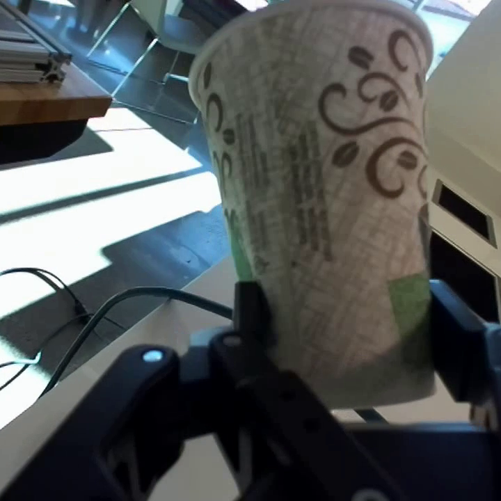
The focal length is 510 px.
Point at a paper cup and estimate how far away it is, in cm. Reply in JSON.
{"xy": [308, 74], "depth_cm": 13.4}
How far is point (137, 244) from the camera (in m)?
1.712
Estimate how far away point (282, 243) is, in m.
0.144
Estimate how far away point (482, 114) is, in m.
1.350
